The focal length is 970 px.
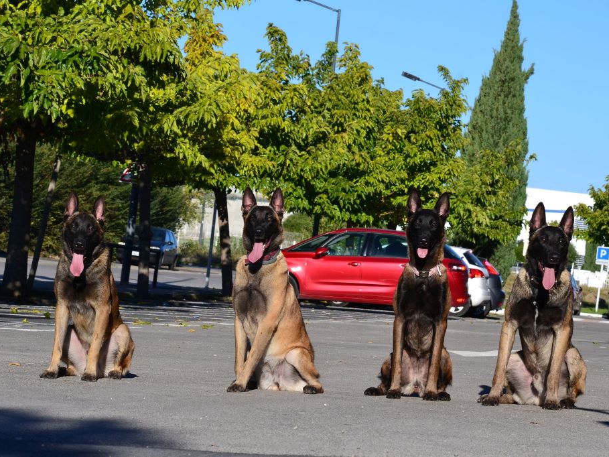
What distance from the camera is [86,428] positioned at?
5.72 meters

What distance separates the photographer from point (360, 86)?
28.4 metres

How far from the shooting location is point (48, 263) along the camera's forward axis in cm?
3639

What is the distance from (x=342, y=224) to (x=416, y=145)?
1270 centimetres

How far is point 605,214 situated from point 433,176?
24387 mm

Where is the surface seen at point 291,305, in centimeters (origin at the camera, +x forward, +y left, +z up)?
(762, 10, -60)

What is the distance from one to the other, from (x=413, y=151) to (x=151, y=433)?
76.9 feet

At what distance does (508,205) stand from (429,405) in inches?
1514

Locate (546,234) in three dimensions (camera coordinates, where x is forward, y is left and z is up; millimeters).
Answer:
(7461, -1853, -49)

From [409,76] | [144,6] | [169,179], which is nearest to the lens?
[144,6]

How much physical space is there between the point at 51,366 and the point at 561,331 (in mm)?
3956

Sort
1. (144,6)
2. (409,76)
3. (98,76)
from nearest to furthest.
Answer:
(98,76), (144,6), (409,76)

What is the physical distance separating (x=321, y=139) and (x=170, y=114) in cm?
981

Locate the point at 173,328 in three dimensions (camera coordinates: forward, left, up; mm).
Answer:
(14782, 1980, -1508)

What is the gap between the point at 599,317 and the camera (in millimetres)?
37418

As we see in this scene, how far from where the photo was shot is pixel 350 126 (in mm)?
26620

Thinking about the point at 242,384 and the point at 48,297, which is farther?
the point at 48,297

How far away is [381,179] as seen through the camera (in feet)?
88.8

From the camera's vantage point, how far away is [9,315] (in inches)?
577

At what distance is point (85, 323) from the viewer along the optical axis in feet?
24.6

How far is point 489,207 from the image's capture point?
31817mm

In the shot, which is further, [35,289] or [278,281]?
[35,289]

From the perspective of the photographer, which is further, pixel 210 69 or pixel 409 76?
pixel 409 76
